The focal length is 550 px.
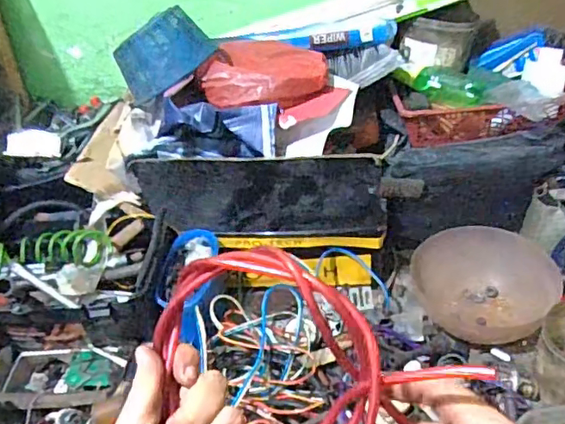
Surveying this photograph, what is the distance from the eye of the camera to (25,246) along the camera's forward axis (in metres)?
1.006

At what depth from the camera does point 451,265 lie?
1.050 meters

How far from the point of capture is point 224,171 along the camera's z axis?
3.112 feet

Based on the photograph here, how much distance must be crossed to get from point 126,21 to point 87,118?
235 mm

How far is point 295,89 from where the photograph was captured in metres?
0.911

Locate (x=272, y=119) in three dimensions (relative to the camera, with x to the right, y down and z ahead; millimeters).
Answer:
(-16, -146, 867)

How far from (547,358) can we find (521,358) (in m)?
0.107

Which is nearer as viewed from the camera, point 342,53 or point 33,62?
point 342,53

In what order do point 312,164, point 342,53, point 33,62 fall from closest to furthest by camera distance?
point 312,164 < point 342,53 < point 33,62

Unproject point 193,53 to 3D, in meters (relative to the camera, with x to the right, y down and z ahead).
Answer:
(-0.157, -0.279, 0.969)

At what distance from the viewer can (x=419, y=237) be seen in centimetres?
108.2

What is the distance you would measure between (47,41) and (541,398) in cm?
115.9

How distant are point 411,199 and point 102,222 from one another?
58.4 centimetres

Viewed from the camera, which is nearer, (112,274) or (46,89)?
(112,274)

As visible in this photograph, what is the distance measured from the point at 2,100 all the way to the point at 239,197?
0.547 metres

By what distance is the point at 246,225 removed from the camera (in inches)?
39.92

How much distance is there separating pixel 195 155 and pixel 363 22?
15.26 inches

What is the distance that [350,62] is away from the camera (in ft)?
3.384

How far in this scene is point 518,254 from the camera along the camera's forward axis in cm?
100.0

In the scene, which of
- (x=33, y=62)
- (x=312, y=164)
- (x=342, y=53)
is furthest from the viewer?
(x=33, y=62)

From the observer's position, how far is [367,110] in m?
1.093

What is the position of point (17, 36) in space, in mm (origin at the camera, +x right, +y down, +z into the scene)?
(-546, -361, 1136)

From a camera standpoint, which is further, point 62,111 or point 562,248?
point 62,111
